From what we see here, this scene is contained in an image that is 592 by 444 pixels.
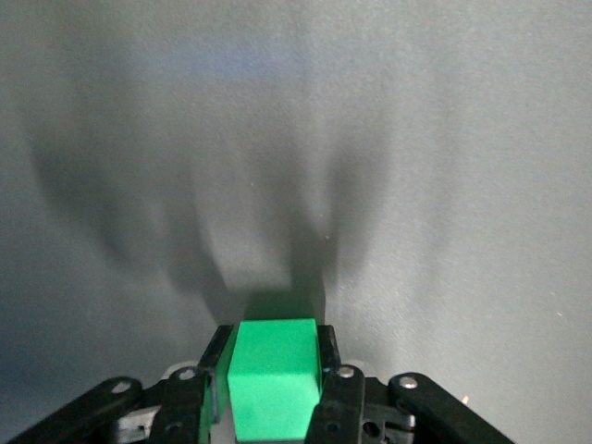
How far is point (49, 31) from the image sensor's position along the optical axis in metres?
0.131

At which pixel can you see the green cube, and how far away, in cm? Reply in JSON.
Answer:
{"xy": [273, 376], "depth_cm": 12.9}

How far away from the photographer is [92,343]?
0.178 metres

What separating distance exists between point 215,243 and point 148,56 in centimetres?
7.8

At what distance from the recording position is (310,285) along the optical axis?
166mm

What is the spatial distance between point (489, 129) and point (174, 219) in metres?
0.135

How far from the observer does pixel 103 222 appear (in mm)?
156

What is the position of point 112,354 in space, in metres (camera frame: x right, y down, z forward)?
(-0.094, 0.065, 0.180)

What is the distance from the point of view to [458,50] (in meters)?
0.131

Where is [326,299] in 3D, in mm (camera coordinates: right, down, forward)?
(13, 34, 169)

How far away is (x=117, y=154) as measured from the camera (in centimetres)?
14.6

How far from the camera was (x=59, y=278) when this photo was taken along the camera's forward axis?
6.53 inches

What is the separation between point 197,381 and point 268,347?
0.120 ft

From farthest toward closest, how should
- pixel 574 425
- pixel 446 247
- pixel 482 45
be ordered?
pixel 574 425 → pixel 446 247 → pixel 482 45

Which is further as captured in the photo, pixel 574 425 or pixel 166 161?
pixel 574 425

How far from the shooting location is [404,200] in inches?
5.97

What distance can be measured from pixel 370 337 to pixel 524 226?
86mm

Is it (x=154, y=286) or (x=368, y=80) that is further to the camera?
(x=154, y=286)
